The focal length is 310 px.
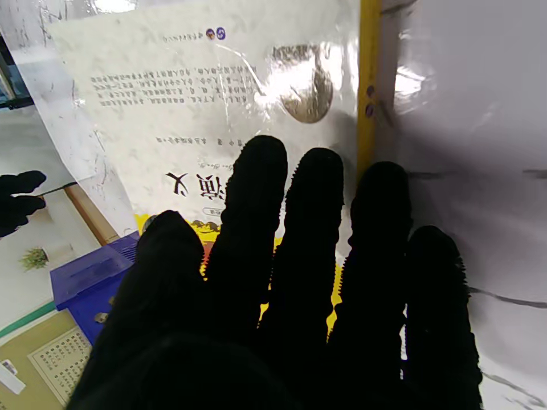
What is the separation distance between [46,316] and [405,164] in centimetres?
33.0

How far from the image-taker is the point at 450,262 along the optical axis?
0.299 feet

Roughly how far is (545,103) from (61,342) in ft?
1.20

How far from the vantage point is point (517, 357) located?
0.330ft

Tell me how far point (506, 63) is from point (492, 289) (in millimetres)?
69

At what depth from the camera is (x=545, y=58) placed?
2.61 inches

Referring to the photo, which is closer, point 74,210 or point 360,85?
point 360,85

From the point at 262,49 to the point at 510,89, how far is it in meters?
0.08

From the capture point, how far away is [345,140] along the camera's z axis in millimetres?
110

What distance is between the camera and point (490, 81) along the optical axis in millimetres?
76

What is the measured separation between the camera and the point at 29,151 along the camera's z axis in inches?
92.99

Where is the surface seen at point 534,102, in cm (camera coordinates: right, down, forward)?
(6.2, -2.4, 7.1)

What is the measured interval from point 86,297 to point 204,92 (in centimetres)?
24.7

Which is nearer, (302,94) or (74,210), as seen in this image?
(302,94)

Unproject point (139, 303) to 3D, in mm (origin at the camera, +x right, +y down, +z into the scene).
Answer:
(-26, 20, 63)

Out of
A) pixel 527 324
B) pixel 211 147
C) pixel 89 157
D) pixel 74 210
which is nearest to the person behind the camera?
pixel 527 324

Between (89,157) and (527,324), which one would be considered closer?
(527,324)

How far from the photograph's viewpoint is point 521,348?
0.321 ft

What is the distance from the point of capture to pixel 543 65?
6.7 centimetres

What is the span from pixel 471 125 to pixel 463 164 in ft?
0.04

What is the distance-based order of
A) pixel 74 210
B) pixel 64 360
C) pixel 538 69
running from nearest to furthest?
pixel 538 69 → pixel 64 360 → pixel 74 210

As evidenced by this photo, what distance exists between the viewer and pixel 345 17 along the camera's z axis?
0.09 m

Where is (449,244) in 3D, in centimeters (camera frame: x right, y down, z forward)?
(5.5, 1.2, 9.4)
